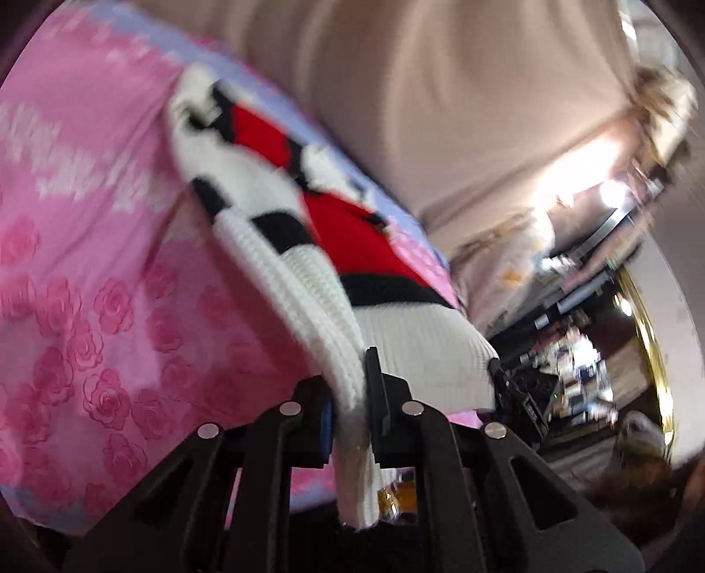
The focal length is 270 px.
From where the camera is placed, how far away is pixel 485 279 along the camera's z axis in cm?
103.9

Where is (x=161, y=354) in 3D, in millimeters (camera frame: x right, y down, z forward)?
(-142, 48, 166)

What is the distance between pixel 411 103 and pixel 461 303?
79.5 centimetres

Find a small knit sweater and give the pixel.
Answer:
(309, 247)

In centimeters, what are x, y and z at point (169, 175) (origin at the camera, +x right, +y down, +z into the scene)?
(-18.3, -11.6, 21.5)

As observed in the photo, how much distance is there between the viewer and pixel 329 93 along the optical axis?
56.0cm

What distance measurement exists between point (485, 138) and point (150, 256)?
882 millimetres

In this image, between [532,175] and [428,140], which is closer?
[428,140]

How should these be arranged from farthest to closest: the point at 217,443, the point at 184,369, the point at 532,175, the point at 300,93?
the point at 532,175 → the point at 300,93 → the point at 184,369 → the point at 217,443

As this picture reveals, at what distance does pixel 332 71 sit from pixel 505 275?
0.970 m

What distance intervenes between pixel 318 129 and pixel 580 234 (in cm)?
145.6

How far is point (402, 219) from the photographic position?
0.896 metres

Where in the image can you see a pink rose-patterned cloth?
(88, 309)

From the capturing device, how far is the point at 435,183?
0.824 meters

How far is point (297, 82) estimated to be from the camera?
1.757ft

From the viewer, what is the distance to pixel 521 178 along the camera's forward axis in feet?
2.715

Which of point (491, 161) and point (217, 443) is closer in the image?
point (217, 443)

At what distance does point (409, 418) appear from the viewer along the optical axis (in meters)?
0.076

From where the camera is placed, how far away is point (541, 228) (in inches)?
39.43
